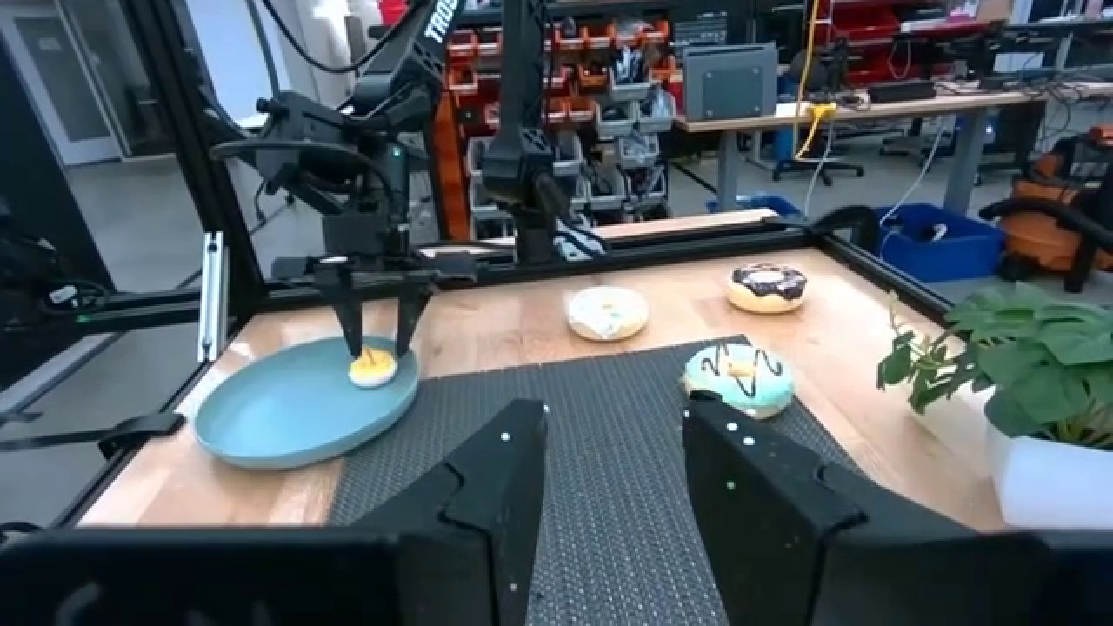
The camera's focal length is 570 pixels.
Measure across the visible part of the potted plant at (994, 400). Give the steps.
Physical size ~ 12.5 cm
Edges: (994, 289), (994, 487)
Size in the image = 487 - 289 = 198 px
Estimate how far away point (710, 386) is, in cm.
42.7
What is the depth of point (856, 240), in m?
0.73
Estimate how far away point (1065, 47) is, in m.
2.86
